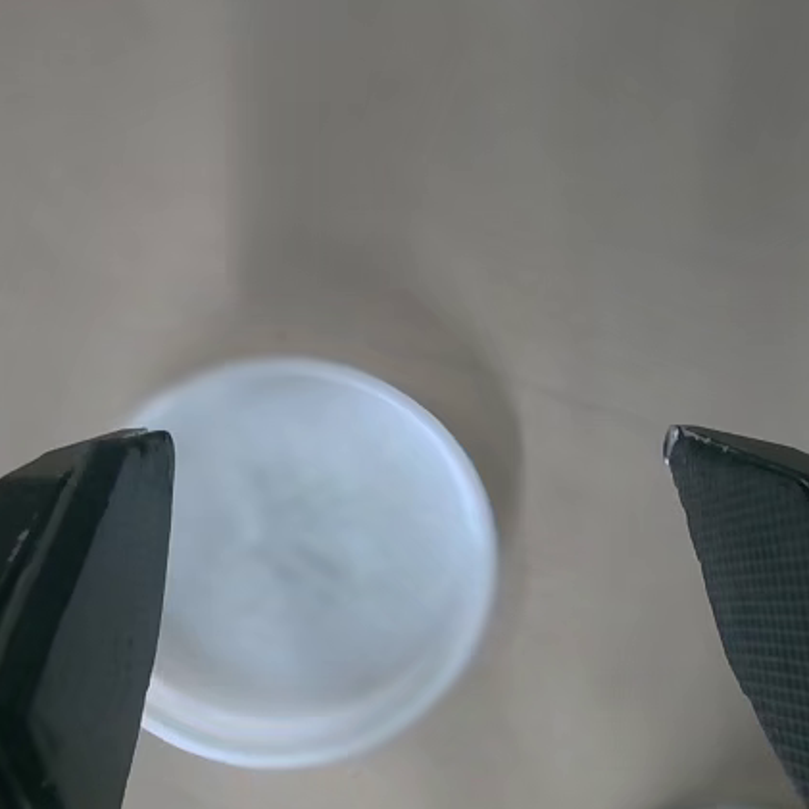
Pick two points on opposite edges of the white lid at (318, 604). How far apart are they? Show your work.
True size ≈ 6.6 cm
Edges: (312, 360), (322, 762)
Size in the image = √((322 - 312)² + (762 - 360)²) = 402 px
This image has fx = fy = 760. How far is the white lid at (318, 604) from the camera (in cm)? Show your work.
Distance = focal length × true size / size in the image = 760 × 6.6 / 402 = 12.5 cm
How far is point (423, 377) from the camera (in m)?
0.122
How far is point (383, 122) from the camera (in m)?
0.115
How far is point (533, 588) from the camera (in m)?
0.126
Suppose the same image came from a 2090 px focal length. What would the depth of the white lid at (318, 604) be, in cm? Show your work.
Distance = focal length × true size / size in the image = 2090 × 6.6 / 402 = 34.3 cm
